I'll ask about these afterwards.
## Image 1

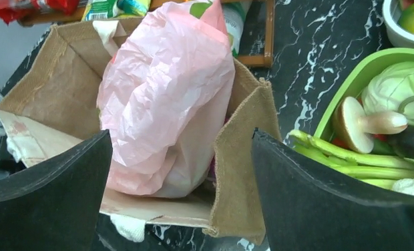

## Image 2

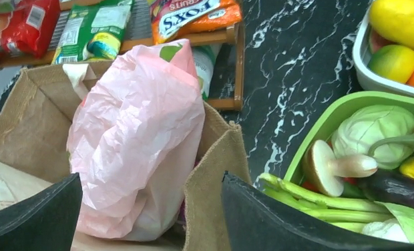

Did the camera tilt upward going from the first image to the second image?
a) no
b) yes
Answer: b
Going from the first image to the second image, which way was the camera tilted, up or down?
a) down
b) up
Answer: b
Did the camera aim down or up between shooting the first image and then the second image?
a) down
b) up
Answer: b
